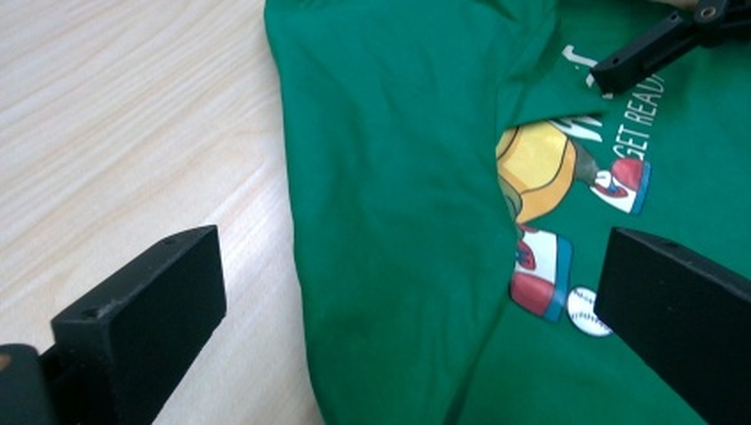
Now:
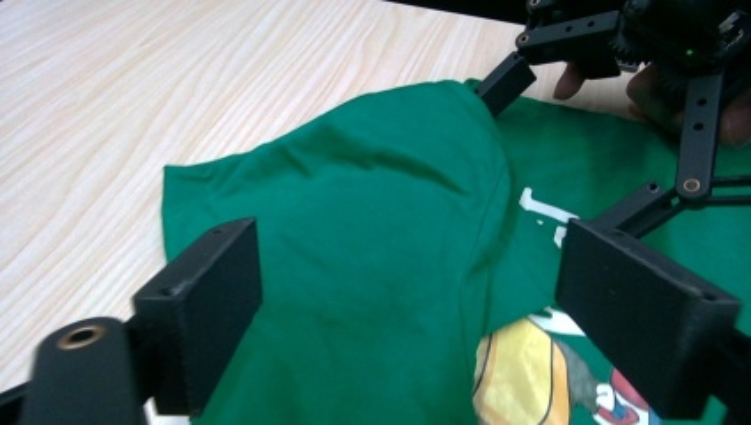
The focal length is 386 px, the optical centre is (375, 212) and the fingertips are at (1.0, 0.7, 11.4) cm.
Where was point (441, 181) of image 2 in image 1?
[497, 7]
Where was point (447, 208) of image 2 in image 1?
[497, 26]
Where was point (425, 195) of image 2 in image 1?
[481, 15]
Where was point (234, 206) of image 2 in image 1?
[324, 20]
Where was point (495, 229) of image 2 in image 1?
[535, 53]
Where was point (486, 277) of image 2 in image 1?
[520, 89]
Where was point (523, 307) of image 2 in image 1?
[549, 114]
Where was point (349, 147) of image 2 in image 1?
out of view
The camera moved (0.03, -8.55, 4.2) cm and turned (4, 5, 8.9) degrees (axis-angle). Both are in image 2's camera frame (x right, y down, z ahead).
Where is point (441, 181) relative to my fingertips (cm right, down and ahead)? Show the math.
Same point in image 1: (497, 7)
Lens distortion: small
Without the rotation = (497, 7) rotated by (-4, -5, -8.9) degrees = (428, 31)
Parallax in y = 31 - 181 = -150 px
Pixels from centre = 31 - 212 = -181 px
Depth = (focal length * move down - pixels from centre * move ahead) / parallax = (386 * (-8.55) - (-181) * 4.2) / (-150) = (-3300.3 - (-760.2)) / (-150) = -2540.1 / (-150) = 16.9 cm
Right of the camera = (x - centre x) * depth / focal length = (441 - 375) * 16.9 / 386 = 2.9 cm
Down from the camera = (y - centre y) * depth / focal length = (181 - 212) * 16.9 / 386 = -1.4 cm
From the fingertips = (right, down, depth) - fingertips = (2.9, -1.4, 16.9) - (1.0, 0.7, 11.4) = (1.9, -2.1, 5.5) cm
Between the fingers? no
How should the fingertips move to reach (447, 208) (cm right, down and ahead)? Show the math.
Same point in image 1: (497, 26)
Lens distortion: small
Without the rotation = (497, 26) rotated by (-4, -5, -8.9) degrees = (431, 48)
Parallax in y = 48 - 208 = -160 px
Pixels from centre = 48 - 212 = -164 px
Depth = (focal length * move down - pixels from centre * move ahead) / parallax = (386 * (-8.55) - (-164) * 4.2) / (-160) = (-3300.3 - (-688.8)) / (-160) = -2611.5 / (-160) = 16.3 cm
Right of the camera = (x - centre x) * depth / focal length = (447 - 375) * 16.3 / 386 = 3.0 cm
Down from the camera = (y - centre y) * depth / focal length = (208 - 212) * 16.3 / 386 = -0.2 cm
From the fingertips = (right, down, depth) - fingertips = (3.0, -0.2, 16.3) - (1.0, 0.7, 11.4) = (2.0, -0.9, 4.9) cm
Between the fingers? no
